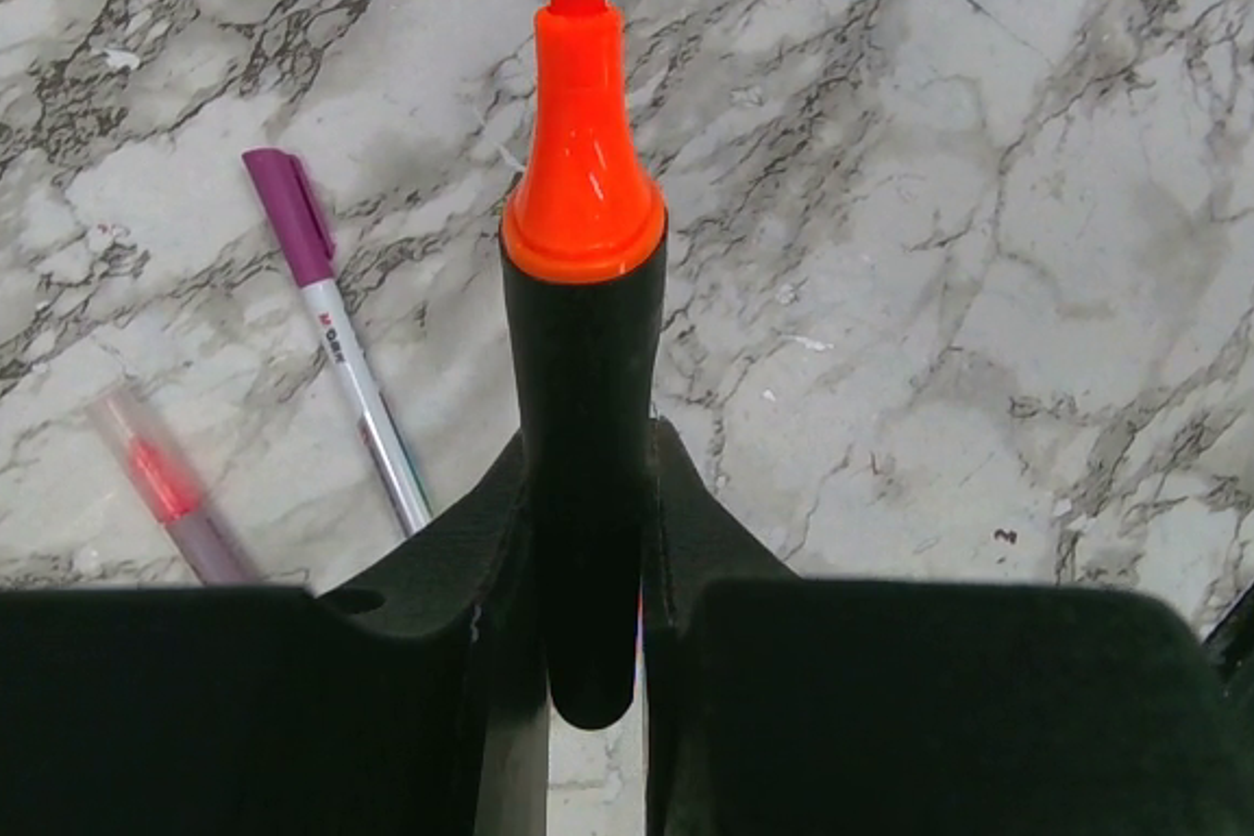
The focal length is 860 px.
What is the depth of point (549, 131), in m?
0.077
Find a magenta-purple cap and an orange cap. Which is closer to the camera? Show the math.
Magenta-purple cap: at (277, 173), depth ≈ 24.3 cm
Orange cap: at (582, 216), depth ≈ 7.8 cm
Compare the depths: 7.8 < 24.3
Closer: orange cap
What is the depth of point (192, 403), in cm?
24.6
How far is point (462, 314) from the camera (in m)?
0.266
